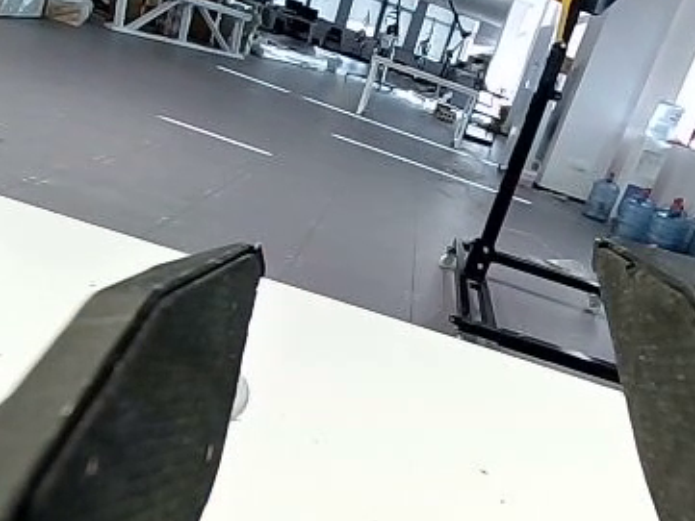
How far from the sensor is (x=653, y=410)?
7.5cm

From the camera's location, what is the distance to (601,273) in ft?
0.310

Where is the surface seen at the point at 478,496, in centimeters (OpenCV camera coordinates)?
(5.9, 10.6, 26.4)

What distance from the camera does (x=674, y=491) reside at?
0.070 m

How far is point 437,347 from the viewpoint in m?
0.377

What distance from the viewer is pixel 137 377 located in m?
0.066

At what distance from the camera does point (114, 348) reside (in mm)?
65

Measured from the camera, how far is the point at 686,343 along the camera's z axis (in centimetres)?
6.6

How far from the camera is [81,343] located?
0.066 metres

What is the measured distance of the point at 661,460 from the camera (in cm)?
7.4
